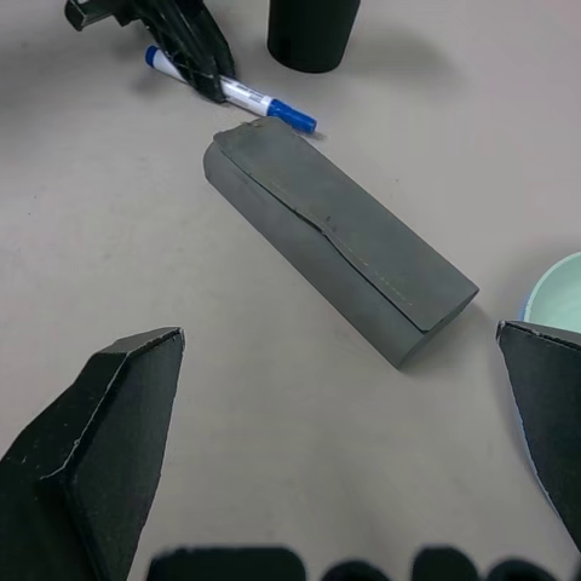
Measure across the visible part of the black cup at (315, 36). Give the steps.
True size ≈ 5.9 cm
Opposite edges: (268, 36), (349, 36)
Size in the image = 349 - 268 = 81 px
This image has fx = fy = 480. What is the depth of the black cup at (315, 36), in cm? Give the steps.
Depth = focal length · true size / size in the image = 480 · 5.9 / 81 = 35.0 cm
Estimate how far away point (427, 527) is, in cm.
18.1
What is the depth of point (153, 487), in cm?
8.6
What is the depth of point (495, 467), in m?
0.200
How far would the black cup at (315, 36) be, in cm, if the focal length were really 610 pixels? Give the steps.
Depth = focal length · true size / size in the image = 610 · 5.9 / 81 = 44.4 cm
